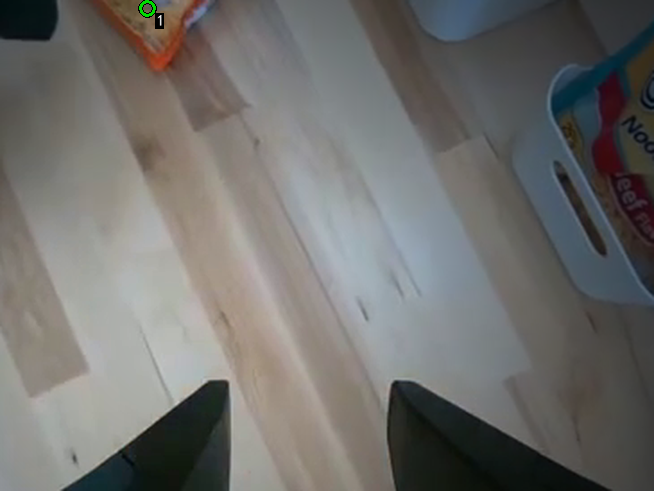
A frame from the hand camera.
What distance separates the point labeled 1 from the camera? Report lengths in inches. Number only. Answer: 14.6
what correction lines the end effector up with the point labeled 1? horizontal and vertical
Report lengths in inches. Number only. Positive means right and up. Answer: [-3.3, +4.2]
